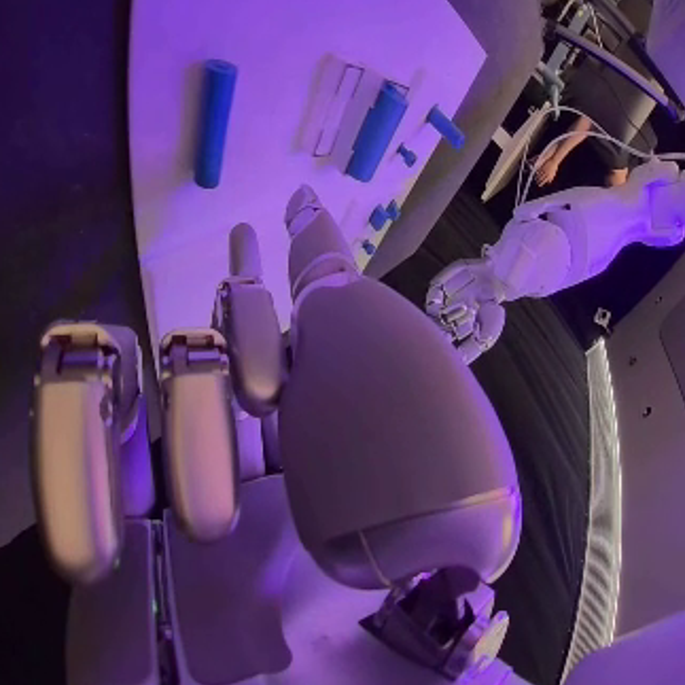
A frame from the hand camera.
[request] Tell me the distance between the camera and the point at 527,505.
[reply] 1202 mm
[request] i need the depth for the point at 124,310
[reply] 151 mm
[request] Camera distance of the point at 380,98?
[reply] 159 mm
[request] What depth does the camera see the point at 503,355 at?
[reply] 1567 mm
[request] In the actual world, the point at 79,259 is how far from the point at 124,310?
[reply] 52 mm
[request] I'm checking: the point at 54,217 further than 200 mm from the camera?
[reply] no
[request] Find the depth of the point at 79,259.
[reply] 103 mm
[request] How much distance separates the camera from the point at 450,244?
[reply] 1690 mm
